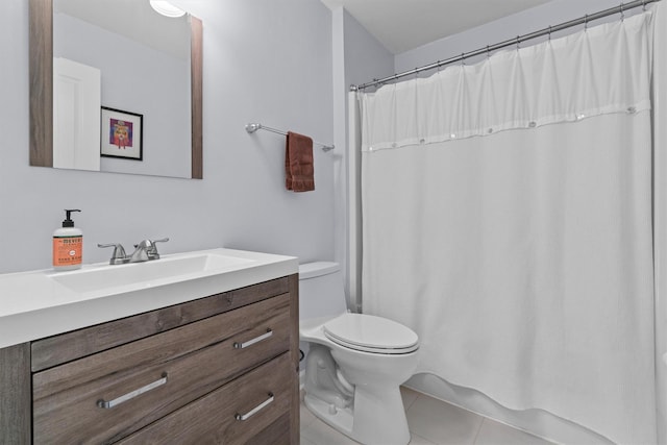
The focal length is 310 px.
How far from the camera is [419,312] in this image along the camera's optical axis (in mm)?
1835

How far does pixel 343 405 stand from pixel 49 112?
5.69 ft

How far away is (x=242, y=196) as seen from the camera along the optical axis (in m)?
1.54

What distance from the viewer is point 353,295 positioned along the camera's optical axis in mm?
2107

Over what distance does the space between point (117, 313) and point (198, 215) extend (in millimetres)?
738

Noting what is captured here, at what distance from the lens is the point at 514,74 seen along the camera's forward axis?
1524 mm

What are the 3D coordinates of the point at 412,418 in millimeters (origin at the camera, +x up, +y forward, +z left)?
(-1025, 1639, -412)

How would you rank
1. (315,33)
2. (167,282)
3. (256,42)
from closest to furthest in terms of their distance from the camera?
(167,282) → (256,42) → (315,33)

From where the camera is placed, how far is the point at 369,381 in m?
1.42

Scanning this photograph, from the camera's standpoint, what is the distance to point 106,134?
43.3 inches

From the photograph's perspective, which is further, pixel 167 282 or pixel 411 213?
pixel 411 213

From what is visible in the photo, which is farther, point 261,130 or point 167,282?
point 261,130

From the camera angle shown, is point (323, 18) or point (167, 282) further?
point (323, 18)

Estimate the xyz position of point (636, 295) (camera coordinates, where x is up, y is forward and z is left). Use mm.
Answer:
(-296, 1270, -1227)

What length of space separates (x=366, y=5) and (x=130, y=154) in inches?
69.3

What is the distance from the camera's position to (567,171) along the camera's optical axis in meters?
1.42

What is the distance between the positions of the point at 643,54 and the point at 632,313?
3.41ft

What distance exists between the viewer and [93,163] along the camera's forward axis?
41.6 inches

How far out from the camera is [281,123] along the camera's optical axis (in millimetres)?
1748

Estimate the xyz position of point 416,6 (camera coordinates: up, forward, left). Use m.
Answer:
(1.42, 2.06, -0.55)

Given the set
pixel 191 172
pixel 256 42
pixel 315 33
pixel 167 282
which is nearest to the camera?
pixel 167 282

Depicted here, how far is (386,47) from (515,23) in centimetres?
91

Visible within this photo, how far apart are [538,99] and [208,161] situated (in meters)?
1.55
